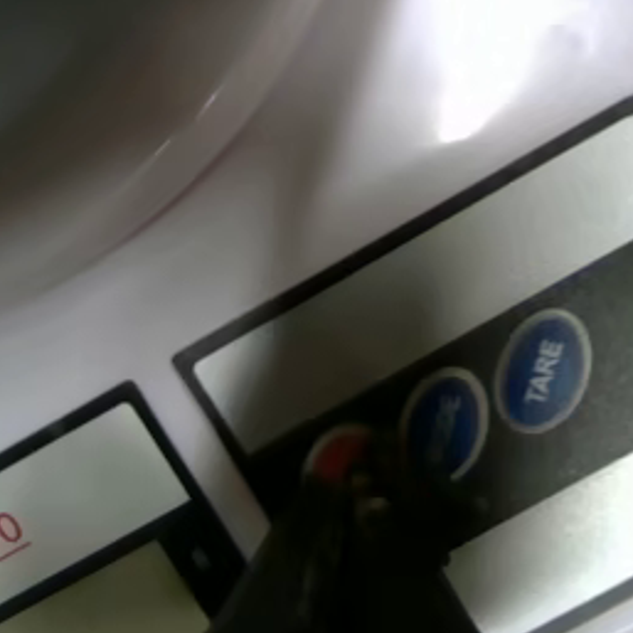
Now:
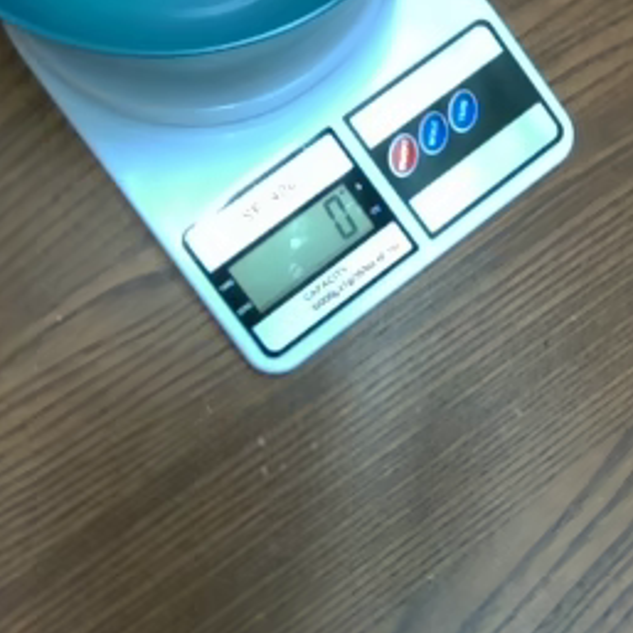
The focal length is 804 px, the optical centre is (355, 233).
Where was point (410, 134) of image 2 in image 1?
[371, 425]
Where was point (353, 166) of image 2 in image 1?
[190, 498]
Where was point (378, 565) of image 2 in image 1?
out of view
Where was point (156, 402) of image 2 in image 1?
out of view
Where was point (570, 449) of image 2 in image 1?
out of view
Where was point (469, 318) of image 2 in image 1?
out of view
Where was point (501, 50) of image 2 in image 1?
out of view
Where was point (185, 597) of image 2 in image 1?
out of view
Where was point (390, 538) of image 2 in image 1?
out of view
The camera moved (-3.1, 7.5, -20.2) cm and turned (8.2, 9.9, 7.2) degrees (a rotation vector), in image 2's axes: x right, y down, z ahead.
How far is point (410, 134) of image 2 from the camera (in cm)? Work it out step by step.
Match in image 1: (371, 425)
Lens distortion: small
Corrected for the turn = (371, 425) rotated by (-8.2, -9.9, -7.2) degrees = (262, 559)
Disparity in y = 559 − 134 = 425 px
Pixels from centre = 559 − 233 = 326 px
Depth = (focal length × move down − pixels from centre × move ahead) / disparity = (804 × 7.5 − 326 × (-20.2)) / 425 = (6030 − (-6585.2)) / 425 = 12615.2 / 425 = 29.7 cm
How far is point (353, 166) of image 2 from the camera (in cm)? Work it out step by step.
Match in image 1: (190, 498)
Lens distortion: small
Corrected for the turn = (190, 498) rotated by (-8.2, -9.9, -7.2) degrees = (70, 681)
Disparity in y = 681 − 166 = 515 px
Pixels from centre = 681 − 233 = 448 px
Depth = (focal length × move down − pixels from centre × move ahead) / disparity = (804 × 7.5 − 448 × (-20.2)) / 515 = (6030 − (-9049.6)) / 515 = 15079.6 / 515 = 29.3 cm
